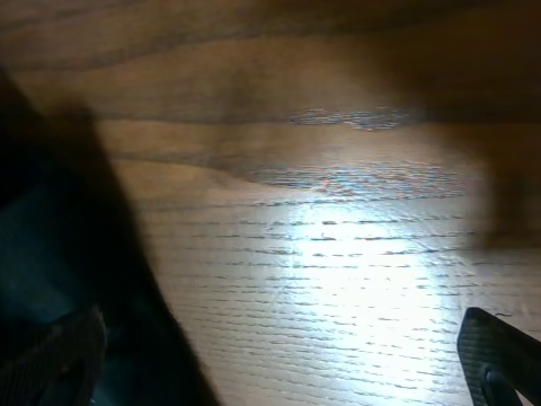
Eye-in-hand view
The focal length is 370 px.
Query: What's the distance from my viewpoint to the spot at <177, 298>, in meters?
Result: 0.159 meters
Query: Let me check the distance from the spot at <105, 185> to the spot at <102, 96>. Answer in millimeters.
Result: 36 millimeters
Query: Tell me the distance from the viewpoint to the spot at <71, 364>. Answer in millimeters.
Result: 80 millimeters
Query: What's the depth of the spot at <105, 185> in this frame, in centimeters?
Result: 14.9 centimeters
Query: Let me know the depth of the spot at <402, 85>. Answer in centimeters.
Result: 9.7 centimeters
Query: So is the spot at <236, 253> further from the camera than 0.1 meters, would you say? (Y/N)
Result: Y
